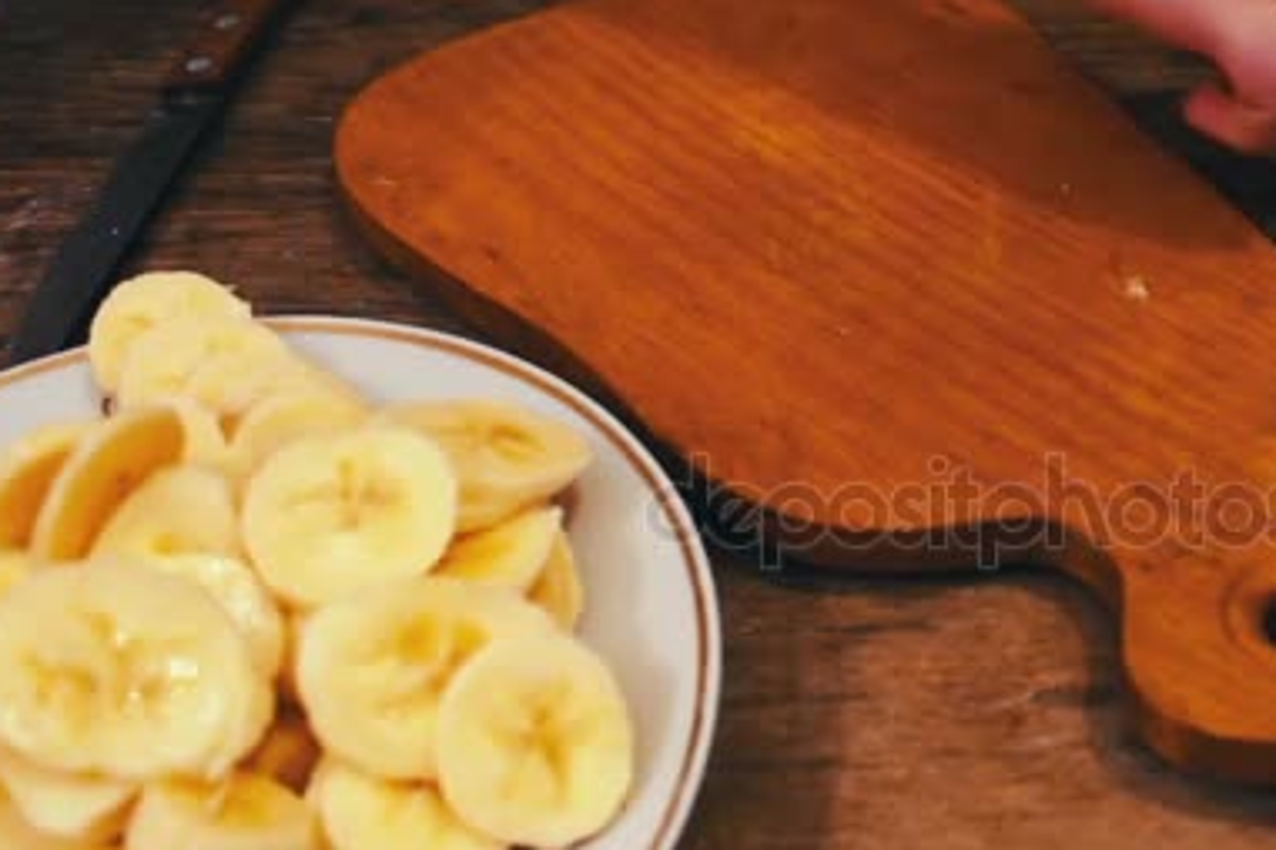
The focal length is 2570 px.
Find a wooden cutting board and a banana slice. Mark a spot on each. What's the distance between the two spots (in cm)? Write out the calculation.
Wooden cutting board: pixel (949, 339), depth ~ 48.2 cm
Banana slice: pixel (396, 667), depth ~ 39.2 cm
Difference across the image ~ 9.6 cm
Depth difference = 48.2 - 39.2 = 9.0 cm
Straight-line distance = sqrt(difference across the image**2 + depth difference**2) = sqrt(9.6**2 + 9.0**2) = 13.2 cm
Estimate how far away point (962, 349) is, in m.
0.479
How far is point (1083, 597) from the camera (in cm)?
45.4
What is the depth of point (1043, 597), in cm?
45.4
